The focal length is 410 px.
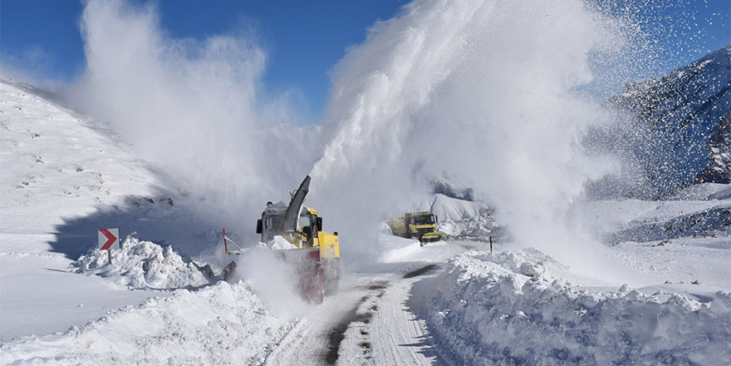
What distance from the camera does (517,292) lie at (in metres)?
7.87

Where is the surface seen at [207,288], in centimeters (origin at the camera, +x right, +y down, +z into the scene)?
(-335, 223, 873)

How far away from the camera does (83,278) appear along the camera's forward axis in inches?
426

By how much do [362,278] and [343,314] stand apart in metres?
7.09

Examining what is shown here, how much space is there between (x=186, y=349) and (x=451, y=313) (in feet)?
18.0

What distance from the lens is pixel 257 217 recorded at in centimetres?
2462

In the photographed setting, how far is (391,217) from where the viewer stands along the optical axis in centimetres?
5256

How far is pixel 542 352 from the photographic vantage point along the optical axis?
18.8 ft

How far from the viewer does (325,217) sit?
22.7 metres

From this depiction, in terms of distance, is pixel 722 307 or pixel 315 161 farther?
pixel 315 161

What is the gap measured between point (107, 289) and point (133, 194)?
1438 centimetres

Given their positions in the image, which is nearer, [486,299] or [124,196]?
[486,299]

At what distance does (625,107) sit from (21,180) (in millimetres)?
88126

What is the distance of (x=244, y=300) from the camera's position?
909 cm

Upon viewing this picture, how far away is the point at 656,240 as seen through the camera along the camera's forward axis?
3450 cm

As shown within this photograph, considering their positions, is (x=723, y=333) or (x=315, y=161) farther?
(x=315, y=161)

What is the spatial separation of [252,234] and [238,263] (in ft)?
35.9

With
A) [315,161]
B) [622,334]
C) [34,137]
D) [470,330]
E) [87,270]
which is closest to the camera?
[622,334]

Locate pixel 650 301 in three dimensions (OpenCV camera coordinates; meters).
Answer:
(3.66, 1.52, 5.28)

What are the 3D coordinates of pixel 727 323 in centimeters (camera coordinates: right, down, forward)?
(391, 152, 446)

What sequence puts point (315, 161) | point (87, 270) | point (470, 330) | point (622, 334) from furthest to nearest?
point (315, 161), point (87, 270), point (470, 330), point (622, 334)

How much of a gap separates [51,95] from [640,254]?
168 feet

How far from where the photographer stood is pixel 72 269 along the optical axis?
11.7 m
